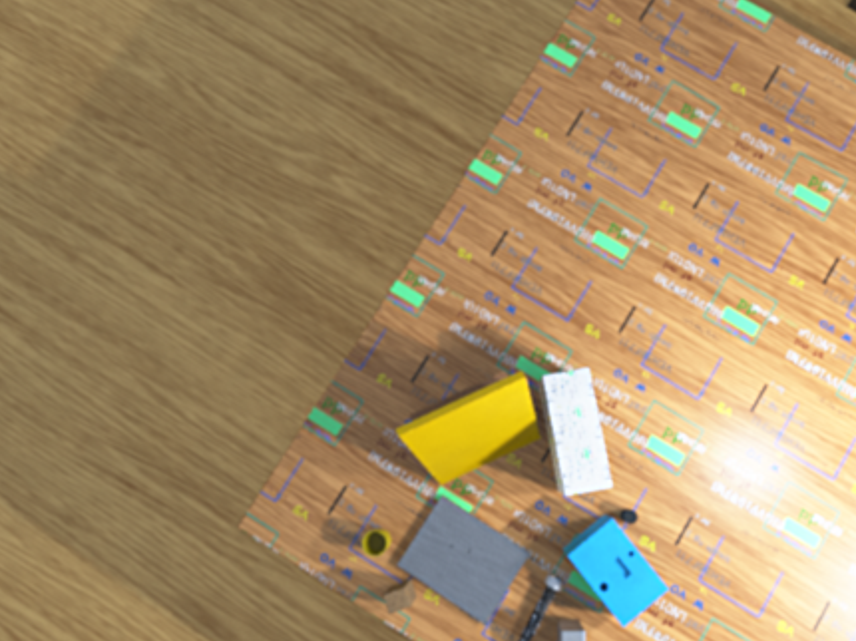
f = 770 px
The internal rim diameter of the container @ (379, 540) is 2.9cm.
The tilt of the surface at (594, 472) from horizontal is 0°.
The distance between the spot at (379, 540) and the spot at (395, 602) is 9.3cm.
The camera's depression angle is 79°.
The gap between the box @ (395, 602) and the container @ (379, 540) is 4.4cm.
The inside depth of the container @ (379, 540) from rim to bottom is 3.2cm.
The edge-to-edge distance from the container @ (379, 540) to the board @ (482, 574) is 2.2cm.
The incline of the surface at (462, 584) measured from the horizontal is 0°.
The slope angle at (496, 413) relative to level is 74°.
